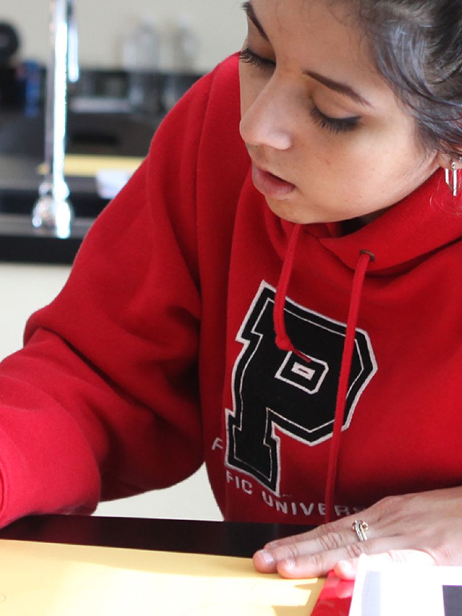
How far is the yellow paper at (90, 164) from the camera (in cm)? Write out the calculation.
Edge pixels: (38, 165), (135, 169)
Actual size ≈ 21.5 cm
Apparent size = √((135 - 38)² + (169 - 165)²) = 97 px
Focal length ≈ 1090 px
Depth = focal length × actual size / apparent size = 1090 × 21.5 / 97 = 241.6 cm
